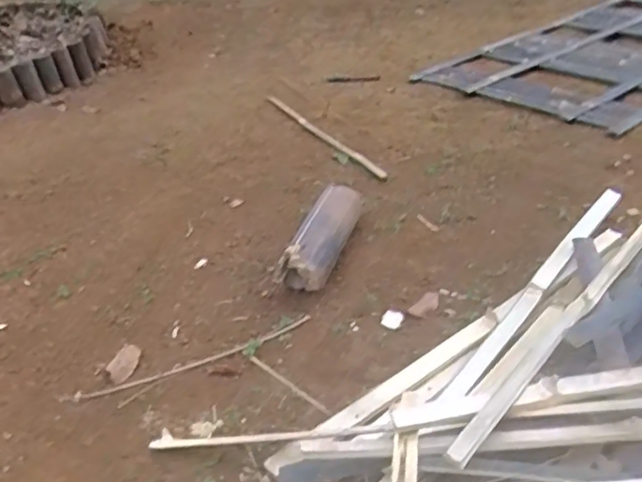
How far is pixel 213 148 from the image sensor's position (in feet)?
6.494

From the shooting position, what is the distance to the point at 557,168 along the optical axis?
175.1 centimetres

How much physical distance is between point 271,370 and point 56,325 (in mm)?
499

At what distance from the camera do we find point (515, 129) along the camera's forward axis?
6.586 feet

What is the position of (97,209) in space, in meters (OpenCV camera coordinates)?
(-0.621, -0.087, 1.717)

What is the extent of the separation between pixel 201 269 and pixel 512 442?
824 mm

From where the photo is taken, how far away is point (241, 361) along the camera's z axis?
1.171m

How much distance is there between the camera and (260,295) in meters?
1.324

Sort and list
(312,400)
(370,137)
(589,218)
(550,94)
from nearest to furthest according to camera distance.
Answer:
(312,400)
(589,218)
(370,137)
(550,94)

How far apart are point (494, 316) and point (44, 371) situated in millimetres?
860

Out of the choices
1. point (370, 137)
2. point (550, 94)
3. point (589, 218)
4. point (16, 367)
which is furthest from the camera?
point (550, 94)

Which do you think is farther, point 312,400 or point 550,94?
point 550,94

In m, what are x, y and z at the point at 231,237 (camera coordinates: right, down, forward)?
(-0.217, -0.008, 1.508)

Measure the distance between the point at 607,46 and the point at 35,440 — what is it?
254.9 centimetres

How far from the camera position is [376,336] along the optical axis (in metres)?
1.211

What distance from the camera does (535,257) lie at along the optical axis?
138.7 centimetres

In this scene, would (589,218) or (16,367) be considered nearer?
(16,367)

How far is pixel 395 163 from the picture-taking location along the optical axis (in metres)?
1.810

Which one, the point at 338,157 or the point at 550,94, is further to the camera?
the point at 550,94

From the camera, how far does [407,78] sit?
243.9cm

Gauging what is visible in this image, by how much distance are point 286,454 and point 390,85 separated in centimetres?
176.0

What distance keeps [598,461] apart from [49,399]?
906mm

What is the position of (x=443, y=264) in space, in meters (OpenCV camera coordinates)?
(0.275, 0.054, 1.388)
